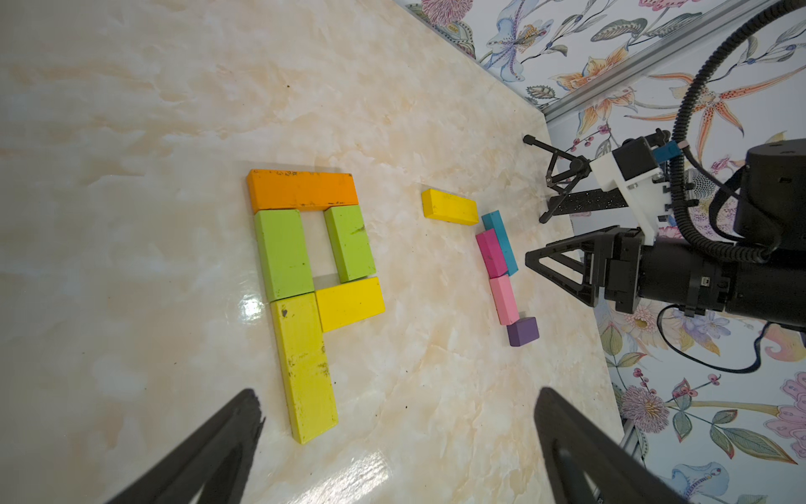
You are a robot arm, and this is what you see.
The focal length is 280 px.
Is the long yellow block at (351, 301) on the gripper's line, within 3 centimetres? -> no
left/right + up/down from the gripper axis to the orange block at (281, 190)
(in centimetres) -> To line the gripper up with the orange block at (281, 190) in its own frame, it should move 8.7 centimetres to the left and 2.8 centimetres up.
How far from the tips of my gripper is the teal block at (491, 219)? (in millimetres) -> 346 millimetres away.
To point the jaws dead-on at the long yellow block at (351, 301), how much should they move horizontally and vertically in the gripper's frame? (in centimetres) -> It's 3.8 centimetres to the left and 5.1 centimetres down.
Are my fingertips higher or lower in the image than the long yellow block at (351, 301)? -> The fingertips are lower in the image.
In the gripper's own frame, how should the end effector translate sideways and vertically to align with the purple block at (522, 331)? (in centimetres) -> The in-plane displacement from the gripper axis to the purple block at (522, 331) amounts to 16.8 centimetres to the right and 18.4 centimetres down.
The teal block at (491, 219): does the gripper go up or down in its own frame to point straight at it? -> In the tool frame, the vertical direction toward the teal block at (491, 219) is down.
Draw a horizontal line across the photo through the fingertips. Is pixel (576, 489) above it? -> No.
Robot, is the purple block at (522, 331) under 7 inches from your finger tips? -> no
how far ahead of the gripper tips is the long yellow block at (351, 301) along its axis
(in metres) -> The long yellow block at (351, 301): 0.121 metres.
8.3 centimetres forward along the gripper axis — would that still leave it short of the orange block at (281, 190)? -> yes
